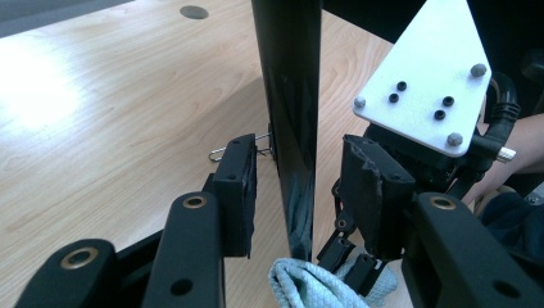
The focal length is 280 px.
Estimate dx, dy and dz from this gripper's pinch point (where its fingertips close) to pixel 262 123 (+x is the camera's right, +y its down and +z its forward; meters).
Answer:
(-0.022, -0.040, 0.240)

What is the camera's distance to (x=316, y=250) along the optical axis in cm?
26.1

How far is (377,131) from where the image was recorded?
5.96 inches

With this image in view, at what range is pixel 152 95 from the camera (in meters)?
0.341

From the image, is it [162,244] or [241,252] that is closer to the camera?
[162,244]

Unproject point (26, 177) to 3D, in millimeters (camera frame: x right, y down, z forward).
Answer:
(-219, 21, 246)

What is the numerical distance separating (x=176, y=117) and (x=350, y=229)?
9.39 inches

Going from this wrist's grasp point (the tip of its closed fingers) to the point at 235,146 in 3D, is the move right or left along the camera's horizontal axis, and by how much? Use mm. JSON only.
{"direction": "left", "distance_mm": 23}

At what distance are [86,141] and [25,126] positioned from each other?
62 mm

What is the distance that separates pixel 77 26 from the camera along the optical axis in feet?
1.303

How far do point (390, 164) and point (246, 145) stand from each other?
0.048 m

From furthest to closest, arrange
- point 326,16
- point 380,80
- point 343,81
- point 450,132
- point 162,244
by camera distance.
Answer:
point 326,16 > point 343,81 > point 380,80 > point 450,132 > point 162,244

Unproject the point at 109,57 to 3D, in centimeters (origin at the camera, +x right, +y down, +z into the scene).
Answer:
(-21.7, -13.0, 37.0)

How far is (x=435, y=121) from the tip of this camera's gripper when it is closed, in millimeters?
63

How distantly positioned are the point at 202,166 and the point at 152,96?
12.0cm

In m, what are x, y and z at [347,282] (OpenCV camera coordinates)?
(0.046, 0.079, 0.170)

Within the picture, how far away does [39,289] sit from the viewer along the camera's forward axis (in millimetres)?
49

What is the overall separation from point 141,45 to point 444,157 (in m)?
0.410

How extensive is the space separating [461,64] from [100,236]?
0.272 meters

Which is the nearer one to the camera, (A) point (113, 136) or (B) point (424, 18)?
(B) point (424, 18)

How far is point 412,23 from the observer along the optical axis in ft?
0.456

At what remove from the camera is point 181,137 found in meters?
0.310

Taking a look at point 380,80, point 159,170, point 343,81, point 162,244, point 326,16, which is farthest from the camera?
point 326,16

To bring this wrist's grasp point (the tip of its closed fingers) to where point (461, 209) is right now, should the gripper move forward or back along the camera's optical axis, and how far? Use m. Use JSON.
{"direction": "back", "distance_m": 0.045}

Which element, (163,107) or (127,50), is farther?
(127,50)

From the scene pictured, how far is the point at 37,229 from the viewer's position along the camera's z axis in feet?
0.730

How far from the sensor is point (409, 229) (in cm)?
7.3
